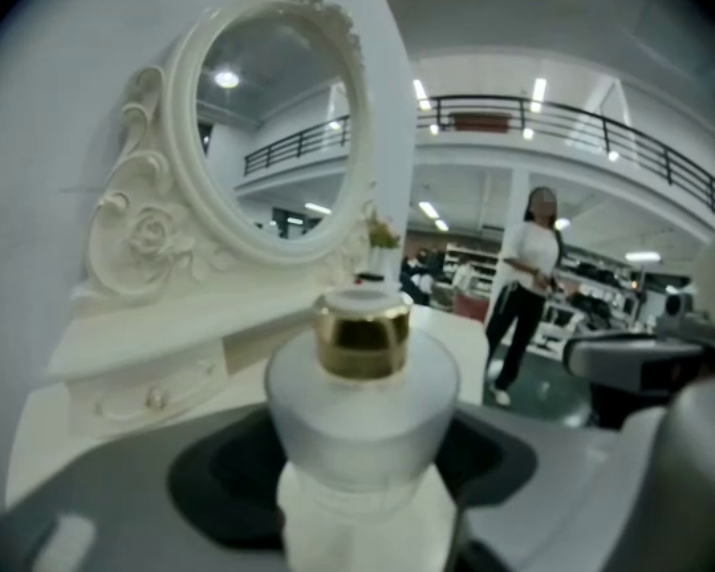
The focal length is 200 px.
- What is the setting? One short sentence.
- It is a large indoor space with a railed upper level and ceiling lights.
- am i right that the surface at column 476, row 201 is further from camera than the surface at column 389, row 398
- yes
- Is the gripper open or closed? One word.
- Open
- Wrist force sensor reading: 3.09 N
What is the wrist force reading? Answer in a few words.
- 3.09 N
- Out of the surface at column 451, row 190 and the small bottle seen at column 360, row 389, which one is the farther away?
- My answer is the surface at column 451, row 190.
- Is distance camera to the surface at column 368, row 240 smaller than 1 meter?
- yes
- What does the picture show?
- A frosted bottle with a gold-coloured cap sits between the gripper's jaws in front of a white vanity with an oval mirror, while a person stands in the background.
